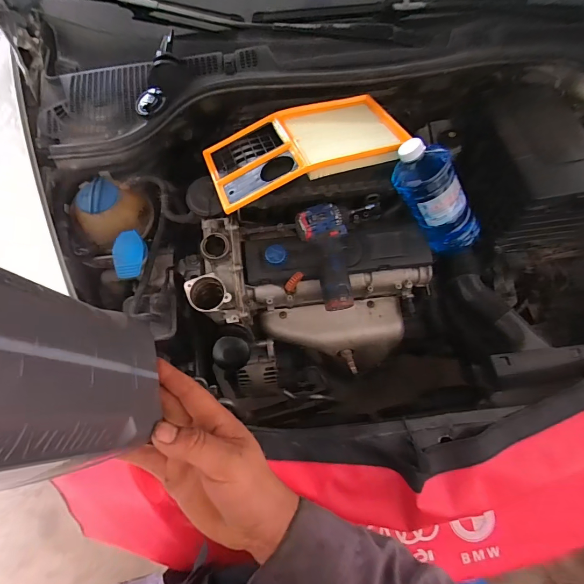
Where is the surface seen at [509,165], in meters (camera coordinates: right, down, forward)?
(0.471, -0.273, 0.768)

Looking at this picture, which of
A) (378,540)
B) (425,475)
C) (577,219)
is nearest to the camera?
(378,540)

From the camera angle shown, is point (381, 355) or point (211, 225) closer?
point (211, 225)

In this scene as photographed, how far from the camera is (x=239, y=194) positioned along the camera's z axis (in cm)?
63.4

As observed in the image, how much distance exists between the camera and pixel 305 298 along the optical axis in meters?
0.742

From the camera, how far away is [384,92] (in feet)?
2.832

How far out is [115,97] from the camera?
28.50 inches

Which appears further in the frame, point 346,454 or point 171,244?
point 171,244

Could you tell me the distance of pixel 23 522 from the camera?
1.250m

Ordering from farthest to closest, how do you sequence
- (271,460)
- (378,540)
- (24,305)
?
(271,460), (378,540), (24,305)

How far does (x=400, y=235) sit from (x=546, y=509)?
2.020ft

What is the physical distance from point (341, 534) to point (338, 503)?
316 millimetres

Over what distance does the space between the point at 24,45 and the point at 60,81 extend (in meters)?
0.161

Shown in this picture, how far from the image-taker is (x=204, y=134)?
86.4cm

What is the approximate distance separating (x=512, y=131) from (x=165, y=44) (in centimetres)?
74.3

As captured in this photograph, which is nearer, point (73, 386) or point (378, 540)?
point (73, 386)

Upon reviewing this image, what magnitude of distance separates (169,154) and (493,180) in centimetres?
75.2

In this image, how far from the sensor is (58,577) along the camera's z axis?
119.2cm

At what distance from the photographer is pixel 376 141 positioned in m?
0.651

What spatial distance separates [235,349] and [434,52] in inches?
28.99

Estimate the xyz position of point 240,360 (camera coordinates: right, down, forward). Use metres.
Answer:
(-0.101, 0.133, 0.694)

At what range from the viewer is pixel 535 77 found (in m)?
0.774

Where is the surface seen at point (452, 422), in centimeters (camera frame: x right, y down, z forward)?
(25.8, 21.1, 57.0)
